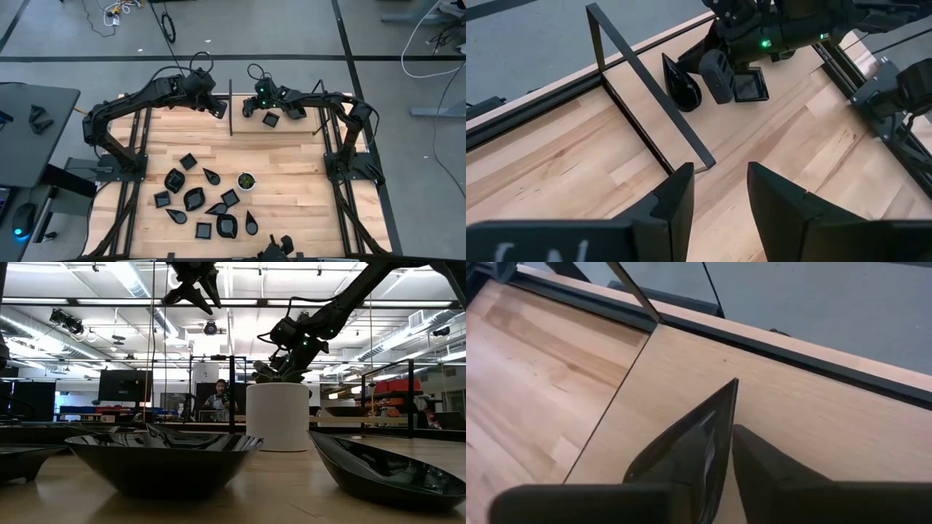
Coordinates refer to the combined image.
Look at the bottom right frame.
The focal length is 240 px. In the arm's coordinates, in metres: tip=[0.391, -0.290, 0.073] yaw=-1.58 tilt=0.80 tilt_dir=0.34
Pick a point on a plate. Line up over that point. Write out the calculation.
Plate: at (719, 437)
Spot straight below the gripper: (728, 441)
Error right in the image: about -0.005 m
Error up in the image: about 0.002 m
Image right, in the arm's axes = (cos(yaw), sin(yaw)) = (cos(-1.58), sin(-1.58)) = (-0.009, -1.000)
Image up, in the arm's axes = (-sin(yaw), cos(yaw)) = (1.000, -0.009)
Move = error right * image right + error up * image up = -0.005 * (-0.009, -1.000) + 0.002 * (1.000, -0.009) = (0.002, 0.005) m
Target = tip + move = (0.391, -0.290) + (0.002, 0.005) = (0.393, -0.285) m
Distance to move = sqrt(0.002^2 + 0.005^2) = 0.005 m
Lined up before the move (within 0.02 m)? 0.005 < 0.02, so yes
